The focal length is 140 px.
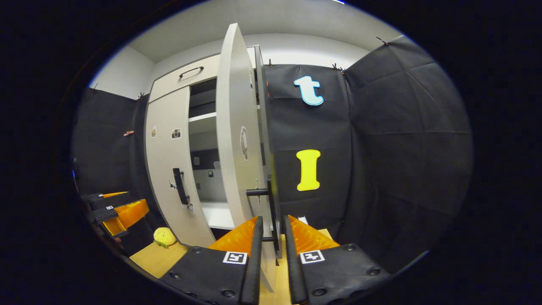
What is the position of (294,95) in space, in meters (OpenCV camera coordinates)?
(0.151, -0.444, 0.801)

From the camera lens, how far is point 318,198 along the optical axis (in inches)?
32.59

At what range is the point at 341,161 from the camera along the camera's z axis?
0.830 meters

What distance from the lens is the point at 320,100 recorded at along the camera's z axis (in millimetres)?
810

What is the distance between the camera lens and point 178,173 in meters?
0.321

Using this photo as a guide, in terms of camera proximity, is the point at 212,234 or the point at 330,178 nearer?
the point at 212,234

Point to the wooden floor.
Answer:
(156, 256)

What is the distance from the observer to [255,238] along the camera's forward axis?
0.293 ft

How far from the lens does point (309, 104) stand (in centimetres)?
80.7

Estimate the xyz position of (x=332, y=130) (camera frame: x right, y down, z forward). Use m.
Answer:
(0.398, -0.188, 0.820)

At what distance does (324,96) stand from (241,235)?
3.243ft

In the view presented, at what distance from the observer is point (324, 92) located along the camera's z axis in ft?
2.689

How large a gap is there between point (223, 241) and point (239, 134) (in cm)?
12.5

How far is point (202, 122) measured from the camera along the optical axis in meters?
0.430

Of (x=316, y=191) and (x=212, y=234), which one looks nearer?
(x=212, y=234)

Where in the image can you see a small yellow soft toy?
(164,236)

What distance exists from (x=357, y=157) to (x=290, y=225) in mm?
915

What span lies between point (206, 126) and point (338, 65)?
123.5 centimetres

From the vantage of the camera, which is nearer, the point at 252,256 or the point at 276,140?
the point at 252,256
